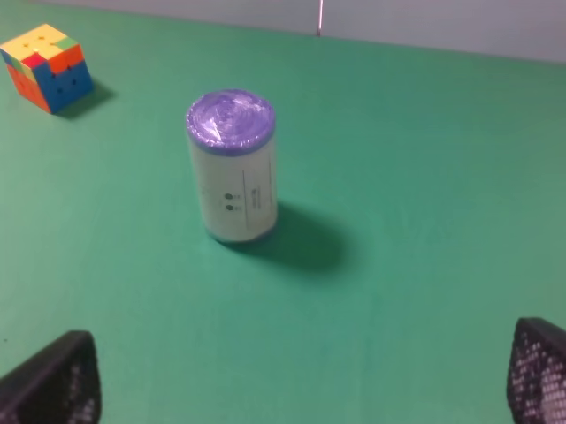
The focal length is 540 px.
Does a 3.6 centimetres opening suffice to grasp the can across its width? Nope
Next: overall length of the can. Roughly 12.1 centimetres
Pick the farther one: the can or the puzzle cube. The puzzle cube
